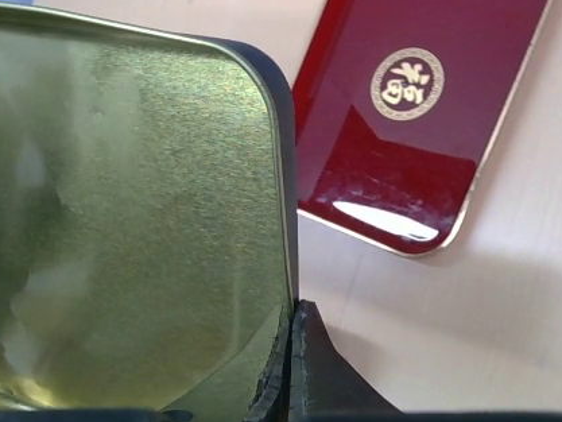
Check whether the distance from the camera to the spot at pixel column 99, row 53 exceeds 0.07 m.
Yep
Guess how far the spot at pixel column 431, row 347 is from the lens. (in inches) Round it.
~14 in
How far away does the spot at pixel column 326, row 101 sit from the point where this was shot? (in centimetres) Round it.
~43 cm
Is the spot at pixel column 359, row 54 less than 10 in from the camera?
Nope
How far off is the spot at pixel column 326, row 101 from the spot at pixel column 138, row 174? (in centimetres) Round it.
~29 cm
